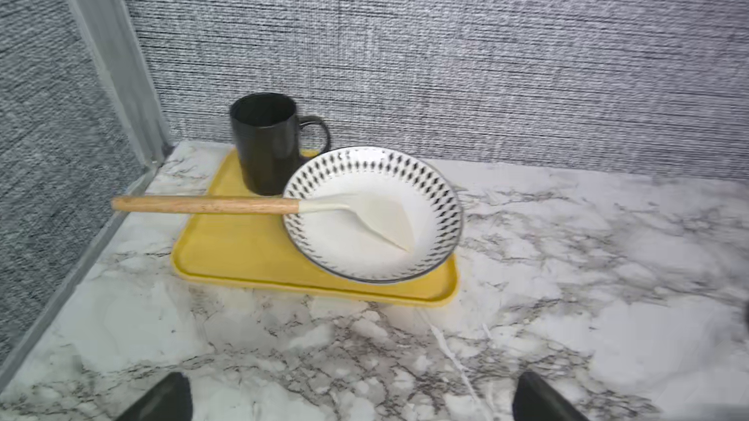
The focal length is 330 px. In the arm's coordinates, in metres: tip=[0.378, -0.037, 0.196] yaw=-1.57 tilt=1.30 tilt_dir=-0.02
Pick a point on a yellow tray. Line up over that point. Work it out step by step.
Yellow tray: pixel (251, 250)
Going straight down, the gripper lands: below the picture
Error right in the picture: about -0.093 m
Error up in the picture: about 0.195 m
Picture right, in the arm's axes = (cos(yaw), sin(yaw)) = (cos(-1.57), sin(-1.57)) = (0.001, -1.000)
Picture up, in the arm's axes = (-sin(yaw), cos(yaw)) = (1.000, 0.001)
Move = error right * picture right + error up * picture up = -0.093 * (0.001, -1.000) + 0.195 * (1.000, 0.001) = (0.195, 0.093) m
Target = tip + move = (0.378, -0.037) + (0.195, 0.093) = (0.573, 0.056) m
Distance to move = sqrt(0.195^2 + 0.093^2) = 0.216 m
Lined up before moving (within 0.02 m)? 0.216 >= 0.02, so no
